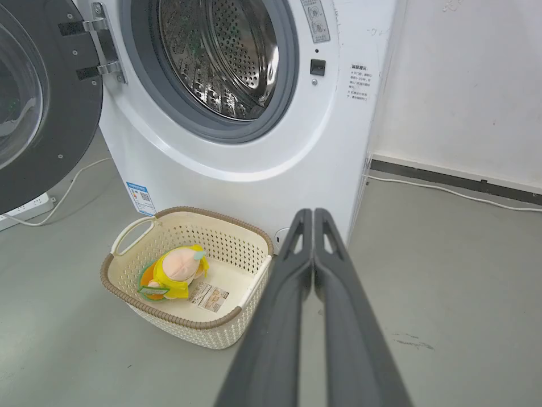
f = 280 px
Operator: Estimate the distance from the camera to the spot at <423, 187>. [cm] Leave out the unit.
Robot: 95.0
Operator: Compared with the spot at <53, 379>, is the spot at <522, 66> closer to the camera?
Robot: nope
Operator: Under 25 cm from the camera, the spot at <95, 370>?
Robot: nope
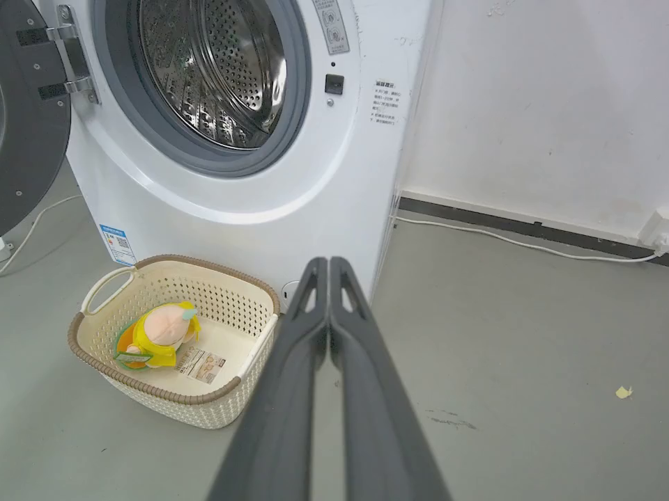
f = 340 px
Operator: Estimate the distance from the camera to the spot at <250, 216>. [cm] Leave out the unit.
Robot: 57.3
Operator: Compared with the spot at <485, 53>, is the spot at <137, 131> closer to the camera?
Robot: yep
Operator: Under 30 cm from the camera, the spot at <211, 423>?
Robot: nope
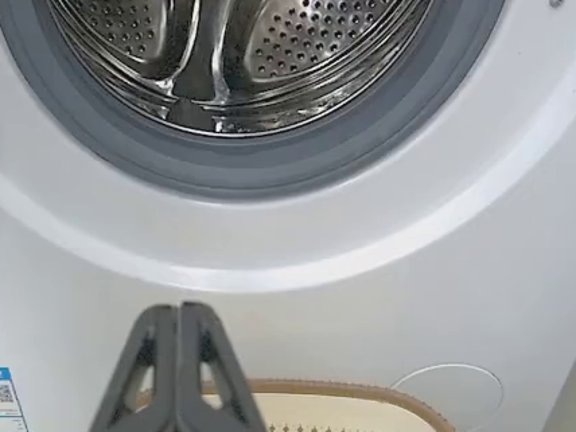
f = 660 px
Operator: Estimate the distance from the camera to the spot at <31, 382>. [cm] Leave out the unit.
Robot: 59.0
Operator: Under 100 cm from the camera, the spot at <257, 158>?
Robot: yep
